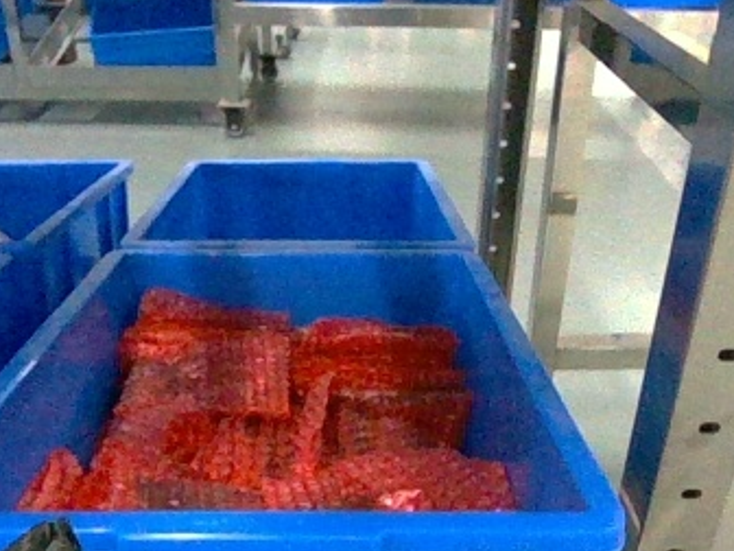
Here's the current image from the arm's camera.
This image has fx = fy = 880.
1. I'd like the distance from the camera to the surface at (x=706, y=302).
47 cm
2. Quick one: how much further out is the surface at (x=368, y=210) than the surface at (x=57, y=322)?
67 cm
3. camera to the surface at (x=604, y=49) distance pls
92 cm
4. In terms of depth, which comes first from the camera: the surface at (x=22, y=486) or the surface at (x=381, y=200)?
the surface at (x=22, y=486)
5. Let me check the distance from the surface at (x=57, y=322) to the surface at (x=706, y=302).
44 cm
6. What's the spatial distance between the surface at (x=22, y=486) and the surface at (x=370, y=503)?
22 cm
